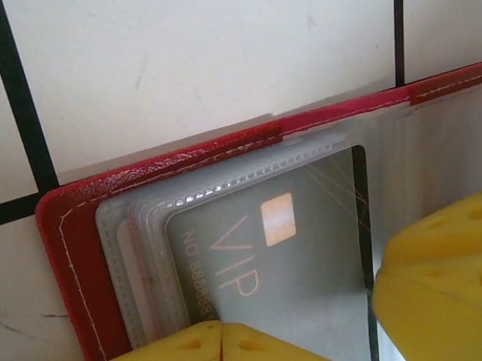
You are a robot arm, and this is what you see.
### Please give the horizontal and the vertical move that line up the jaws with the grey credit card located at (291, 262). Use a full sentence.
For the TCP to aim directly at the grey credit card located at (291, 262), the required in-plane correction is 1.7 centimeters to the right and 1.3 centimeters up.

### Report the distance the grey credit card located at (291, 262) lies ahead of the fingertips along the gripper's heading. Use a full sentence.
The fingertips would draw even with the grey credit card located at (291, 262) after a forward move of 1.2 centimeters.

